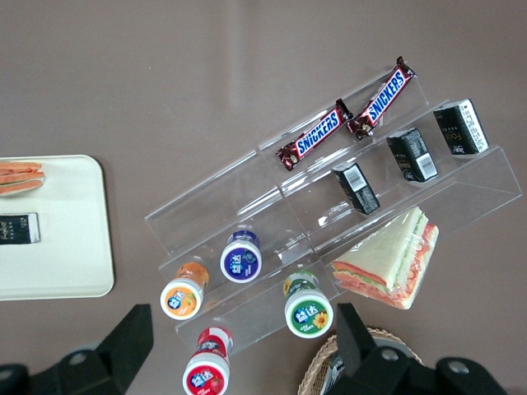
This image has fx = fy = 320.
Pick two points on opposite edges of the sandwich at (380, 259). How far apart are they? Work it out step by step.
True size ≈ 11.3 cm
Edge pixels: (367, 296), (397, 216)
Size in the image = √((397 − 367)² + (296 − 216)²) = 85 px
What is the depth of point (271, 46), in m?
0.543
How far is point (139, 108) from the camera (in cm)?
55.6
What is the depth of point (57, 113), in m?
0.556
